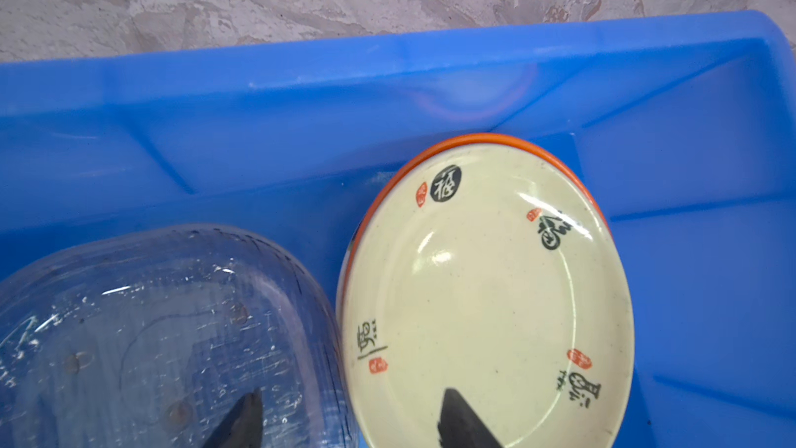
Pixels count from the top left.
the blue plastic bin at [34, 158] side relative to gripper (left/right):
left
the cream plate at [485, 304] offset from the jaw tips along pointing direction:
64 mm
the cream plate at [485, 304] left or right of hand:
right
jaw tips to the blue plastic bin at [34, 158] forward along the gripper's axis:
25 mm
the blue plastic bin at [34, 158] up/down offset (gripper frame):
up by 61 mm
